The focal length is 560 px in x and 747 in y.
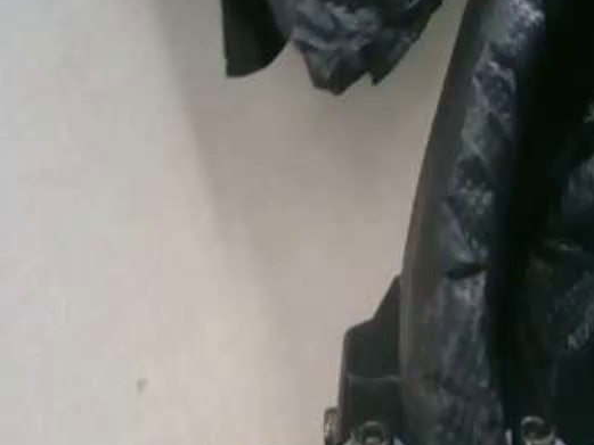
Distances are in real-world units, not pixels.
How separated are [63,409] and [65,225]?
0.254 feet

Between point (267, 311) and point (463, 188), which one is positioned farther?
point (267, 311)

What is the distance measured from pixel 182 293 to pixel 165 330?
0.020 meters

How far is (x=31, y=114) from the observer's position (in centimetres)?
30.2

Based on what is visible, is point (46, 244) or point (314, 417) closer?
point (46, 244)

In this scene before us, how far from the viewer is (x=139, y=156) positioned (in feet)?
1.084

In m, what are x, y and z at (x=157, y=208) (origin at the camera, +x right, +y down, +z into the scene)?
(-0.079, -0.005, 0.339)

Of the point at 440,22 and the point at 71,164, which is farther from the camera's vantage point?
the point at 440,22

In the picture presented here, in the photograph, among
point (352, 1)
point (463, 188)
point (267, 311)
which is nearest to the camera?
point (463, 188)

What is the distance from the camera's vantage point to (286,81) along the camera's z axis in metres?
0.369

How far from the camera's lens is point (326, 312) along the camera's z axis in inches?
16.02

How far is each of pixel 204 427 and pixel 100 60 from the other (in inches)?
7.04

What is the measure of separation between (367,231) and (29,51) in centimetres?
22.9

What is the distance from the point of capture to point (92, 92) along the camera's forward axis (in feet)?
1.034

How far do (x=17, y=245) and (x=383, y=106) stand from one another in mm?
242

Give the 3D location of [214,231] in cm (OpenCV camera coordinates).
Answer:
(-4.9, 0.5, 35.8)

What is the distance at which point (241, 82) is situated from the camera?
0.355m

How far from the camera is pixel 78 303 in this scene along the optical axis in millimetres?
324

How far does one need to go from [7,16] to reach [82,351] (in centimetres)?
13.4

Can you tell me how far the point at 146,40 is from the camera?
325mm

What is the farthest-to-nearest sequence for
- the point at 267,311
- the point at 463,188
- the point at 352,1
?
the point at 267,311 → the point at 352,1 → the point at 463,188

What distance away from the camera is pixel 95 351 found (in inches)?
13.03

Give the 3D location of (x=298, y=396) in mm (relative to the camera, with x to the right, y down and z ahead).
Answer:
(2, 96, 404)
